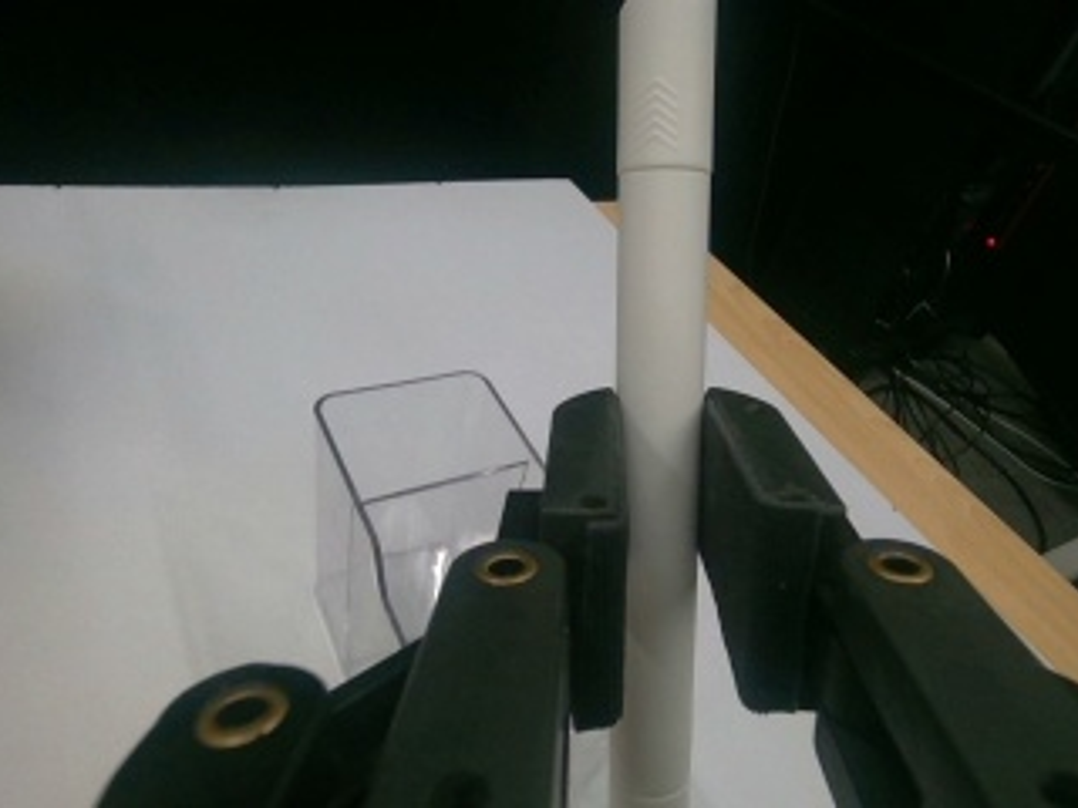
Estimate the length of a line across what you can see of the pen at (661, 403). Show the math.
True span ≈ 1.0 cm
Opposite edges: (621, 403), (698, 404)
Span in pixels = sqrt((698 - 621)^2 + (404 - 403)^2) = 77 px
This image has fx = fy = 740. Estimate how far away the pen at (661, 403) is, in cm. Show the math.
Depth = focal length * true span / span in pixels = 740 * 1.0 / 77 = 9.6 cm
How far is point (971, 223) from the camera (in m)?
1.896
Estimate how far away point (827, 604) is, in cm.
7.1
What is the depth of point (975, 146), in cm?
152.3
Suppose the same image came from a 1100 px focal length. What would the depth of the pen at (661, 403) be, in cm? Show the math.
Depth = focal length * true span / span in pixels = 1100 * 1.0 / 77 = 14.3 cm
